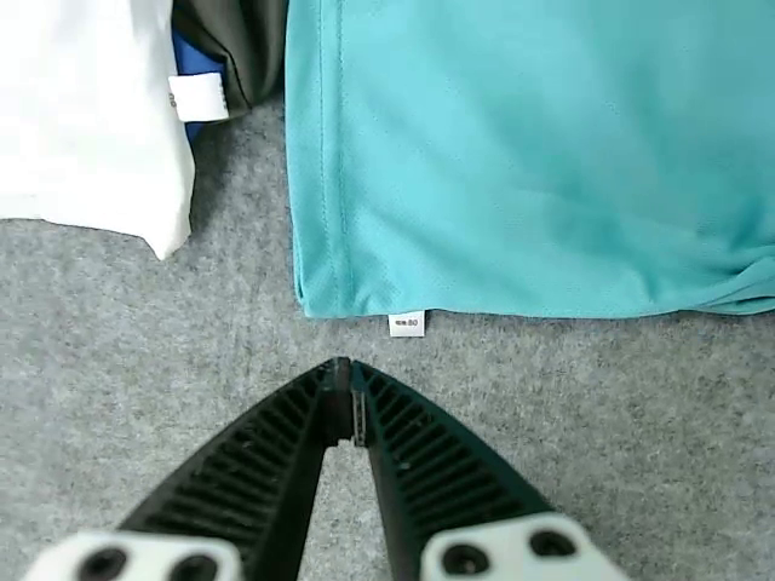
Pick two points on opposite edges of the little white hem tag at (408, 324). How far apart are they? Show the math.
Physical span ≈ 1.4 cm
Endpoints: (389, 324), (424, 324)
Apparent span = 424 − 389 = 35 px
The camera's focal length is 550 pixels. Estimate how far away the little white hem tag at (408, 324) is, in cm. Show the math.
Depth = focal length × physical span / apparent span = 550 × 1.4 / 35 = 22.0 cm
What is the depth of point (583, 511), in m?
0.24
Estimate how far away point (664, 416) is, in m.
0.23
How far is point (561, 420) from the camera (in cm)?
22.8
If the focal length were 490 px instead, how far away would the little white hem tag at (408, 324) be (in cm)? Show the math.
Depth = focal length × physical span / apparent span = 490 × 1.4 / 35 = 19.6 cm
